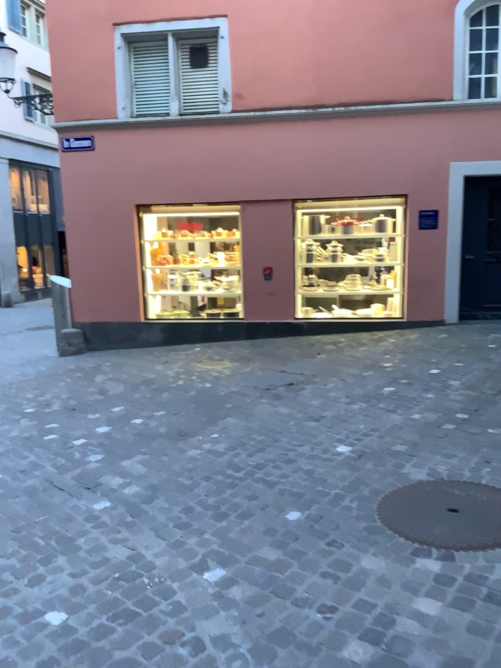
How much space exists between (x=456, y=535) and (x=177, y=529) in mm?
1294

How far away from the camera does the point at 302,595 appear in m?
2.13

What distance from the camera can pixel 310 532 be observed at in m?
2.60

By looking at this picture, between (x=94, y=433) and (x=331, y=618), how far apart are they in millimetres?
2895

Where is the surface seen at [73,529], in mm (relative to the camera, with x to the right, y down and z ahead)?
(-883, 1017, 2803)

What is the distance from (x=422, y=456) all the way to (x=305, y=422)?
1.06 metres

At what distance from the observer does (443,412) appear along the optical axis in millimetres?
4199

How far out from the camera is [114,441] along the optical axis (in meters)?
4.20

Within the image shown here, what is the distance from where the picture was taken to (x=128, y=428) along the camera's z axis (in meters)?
4.52

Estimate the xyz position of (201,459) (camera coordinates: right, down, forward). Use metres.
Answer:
(-0.32, 0.87, 3.67)

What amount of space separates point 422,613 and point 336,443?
70.1 inches

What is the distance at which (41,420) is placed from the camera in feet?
16.2

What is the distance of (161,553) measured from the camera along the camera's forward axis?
2.51 metres

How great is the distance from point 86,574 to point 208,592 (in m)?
0.56

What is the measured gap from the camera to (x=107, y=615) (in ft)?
6.80

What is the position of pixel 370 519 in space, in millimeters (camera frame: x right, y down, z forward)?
(581, 924, 2686)

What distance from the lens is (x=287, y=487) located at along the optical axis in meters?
3.11
